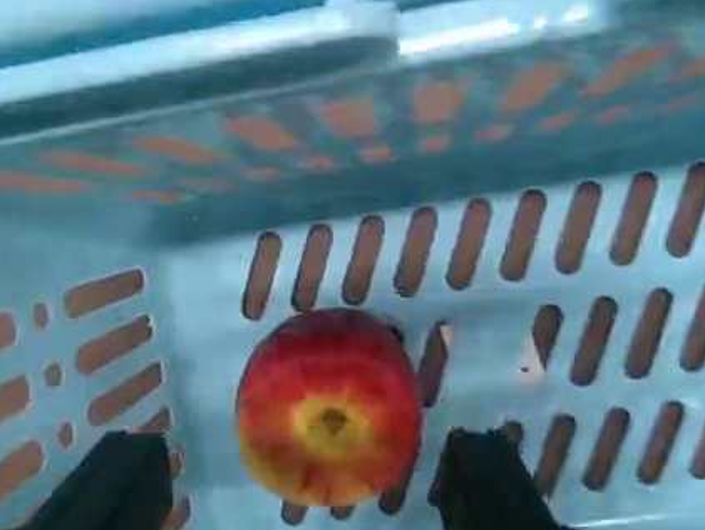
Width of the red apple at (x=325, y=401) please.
0.062 m
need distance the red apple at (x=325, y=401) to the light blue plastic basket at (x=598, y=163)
0.141 m
